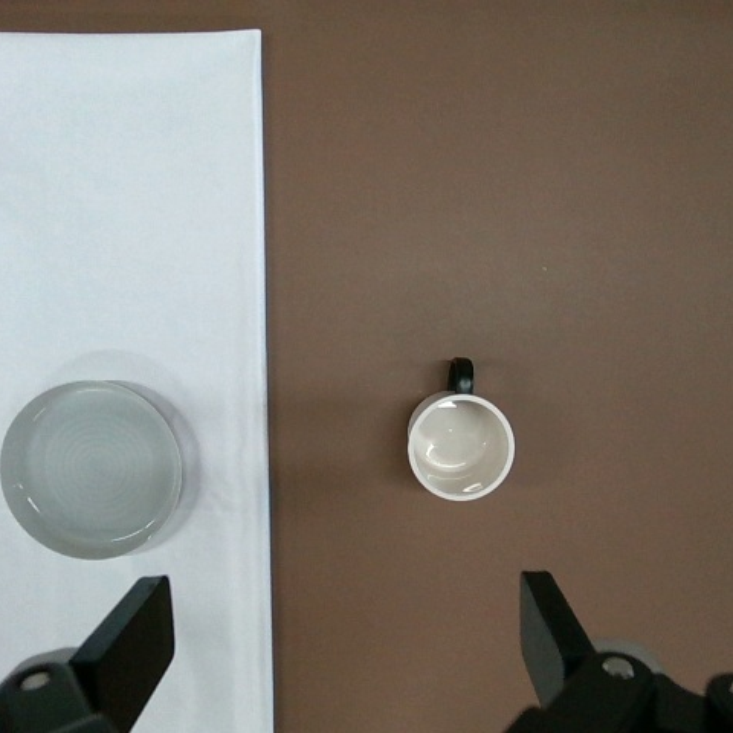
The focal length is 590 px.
Question: In the camera image, does the mug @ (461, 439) fail to be on the gripper's right?
Answer: No.

Question: Coming at the mug from the side opposite the gripper: is that from the right or left in the image?
Answer: Right.

